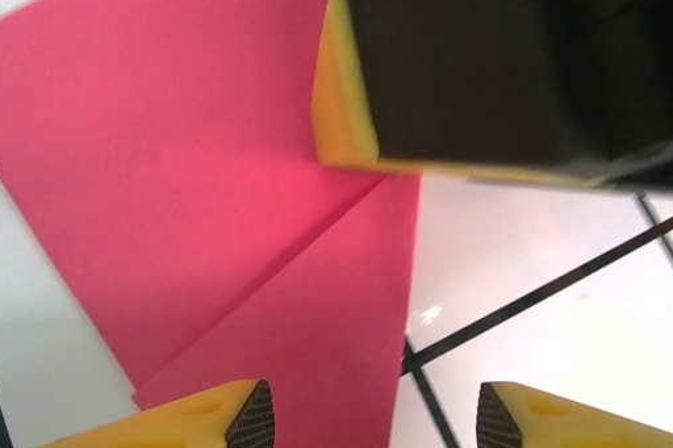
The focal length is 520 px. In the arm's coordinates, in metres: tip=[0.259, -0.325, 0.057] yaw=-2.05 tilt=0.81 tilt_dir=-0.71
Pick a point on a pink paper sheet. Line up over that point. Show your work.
Pink paper sheet: at (337, 304)
Spot straight below the gripper: (331, 399)
Gap right in the image ~ 0.001 m
Gap up in the image ~ 0.026 m
Image right, in the arm's axes = (cos(yaw), sin(yaw)) = (cos(-2.05), sin(-2.05)) = (-0.461, -0.887)
Image up, in the arm's axes = (-sin(yaw), cos(yaw)) = (0.887, -0.461)
Move = gap right * image right + gap up * image up = 0.001 * (-0.461, -0.887) + 0.026 * (0.887, -0.461) = (0.023, -0.013) m
New position = tip + move = (0.259, -0.325) + (0.023, -0.013) = (0.282, -0.338) m
Distance to move = sqrt(0.023**2 + (-0.013)**2) = 0.026 m
Lined up before the move (within 0.02 m)? 0.026 >= 0.02, so no
